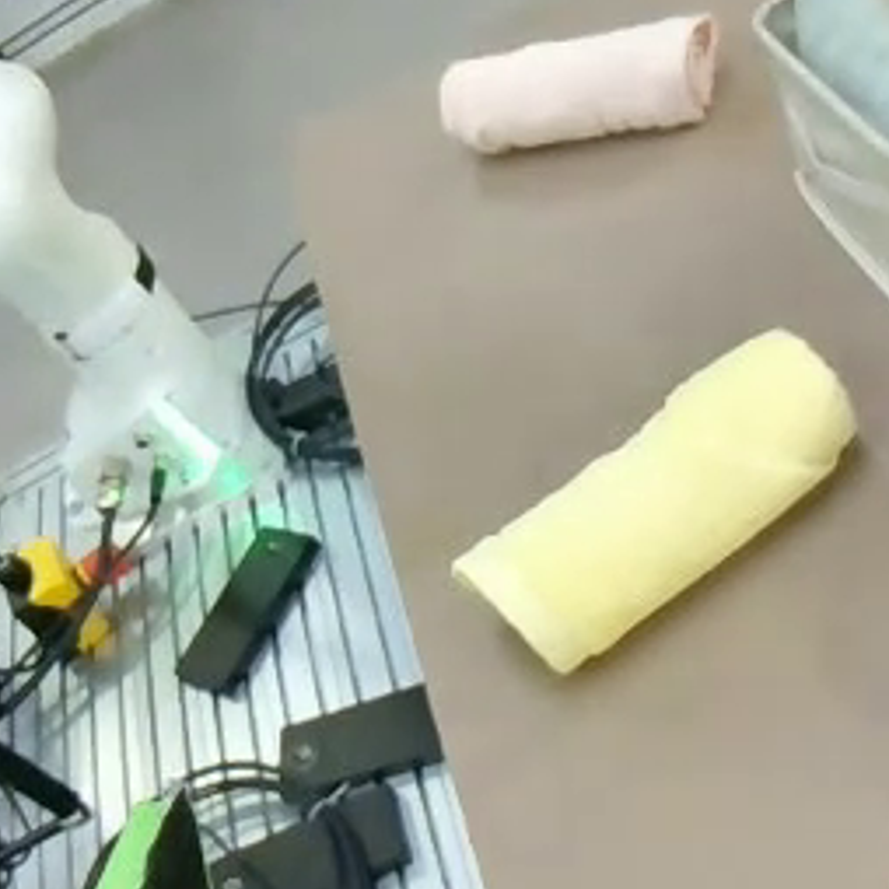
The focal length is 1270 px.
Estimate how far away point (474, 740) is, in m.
0.678
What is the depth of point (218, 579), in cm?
105.4
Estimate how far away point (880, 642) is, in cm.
61.5
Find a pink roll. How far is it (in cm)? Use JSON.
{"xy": [645, 75], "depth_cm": 92.1}
